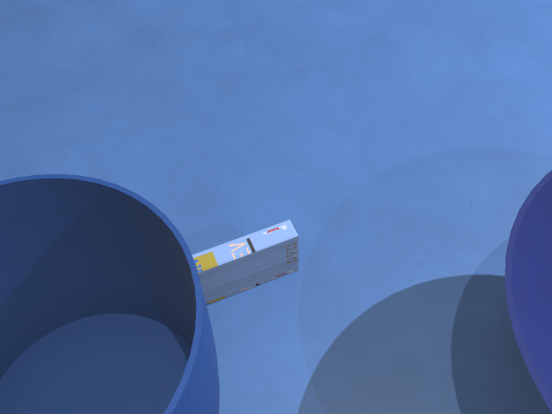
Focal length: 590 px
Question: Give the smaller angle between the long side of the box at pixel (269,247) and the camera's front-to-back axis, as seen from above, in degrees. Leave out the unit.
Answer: 70

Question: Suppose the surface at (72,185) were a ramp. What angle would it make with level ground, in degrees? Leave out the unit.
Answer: 90

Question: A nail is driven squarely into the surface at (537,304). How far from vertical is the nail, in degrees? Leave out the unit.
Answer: 56

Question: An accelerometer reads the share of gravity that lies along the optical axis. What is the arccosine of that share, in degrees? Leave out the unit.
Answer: 36

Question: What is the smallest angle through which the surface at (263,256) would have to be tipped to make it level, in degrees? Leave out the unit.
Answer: 90

